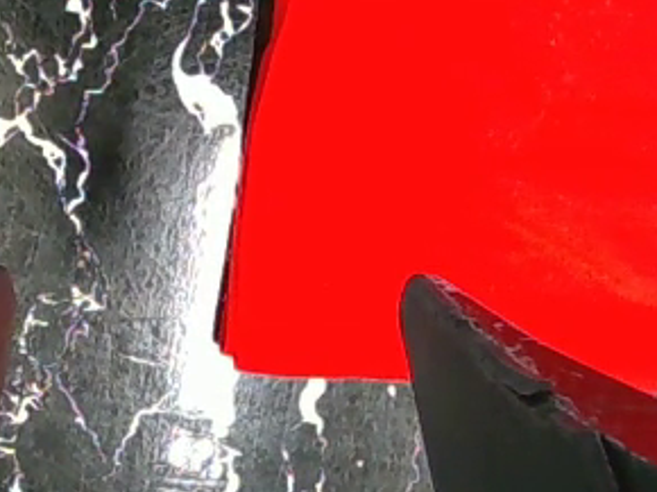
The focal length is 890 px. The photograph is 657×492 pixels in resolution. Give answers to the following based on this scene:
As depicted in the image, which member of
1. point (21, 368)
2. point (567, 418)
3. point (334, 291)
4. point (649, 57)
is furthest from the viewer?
point (649, 57)

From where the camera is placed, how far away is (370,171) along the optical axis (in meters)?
0.322

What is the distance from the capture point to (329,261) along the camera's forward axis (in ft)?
1.059

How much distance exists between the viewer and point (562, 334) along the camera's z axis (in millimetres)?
356

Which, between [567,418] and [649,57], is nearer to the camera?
[567,418]

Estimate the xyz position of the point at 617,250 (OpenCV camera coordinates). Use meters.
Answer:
(0.110, 0.001, 0.357)

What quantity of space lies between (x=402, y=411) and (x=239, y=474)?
66mm

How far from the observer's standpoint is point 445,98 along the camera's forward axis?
326 mm

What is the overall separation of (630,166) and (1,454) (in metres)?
0.257

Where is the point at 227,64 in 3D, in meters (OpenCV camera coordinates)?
(-0.036, -0.063, 0.304)

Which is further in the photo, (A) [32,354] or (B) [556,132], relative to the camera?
(B) [556,132]

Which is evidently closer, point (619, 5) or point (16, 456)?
point (16, 456)

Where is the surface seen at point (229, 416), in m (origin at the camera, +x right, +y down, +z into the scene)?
(-0.037, 0.062, 0.325)

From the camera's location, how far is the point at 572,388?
0.329ft

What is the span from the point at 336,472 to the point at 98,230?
0.422ft

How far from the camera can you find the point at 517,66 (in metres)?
0.332

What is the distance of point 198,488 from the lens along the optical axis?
0.327 metres

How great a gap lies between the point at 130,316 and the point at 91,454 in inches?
2.04

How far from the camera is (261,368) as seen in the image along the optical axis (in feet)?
1.056

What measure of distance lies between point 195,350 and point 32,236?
0.071 m

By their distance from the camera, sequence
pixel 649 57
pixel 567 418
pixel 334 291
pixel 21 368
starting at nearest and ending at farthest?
pixel 567 418 → pixel 21 368 → pixel 334 291 → pixel 649 57

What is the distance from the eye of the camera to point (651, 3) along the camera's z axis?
0.344m

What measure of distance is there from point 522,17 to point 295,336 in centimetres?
14.3
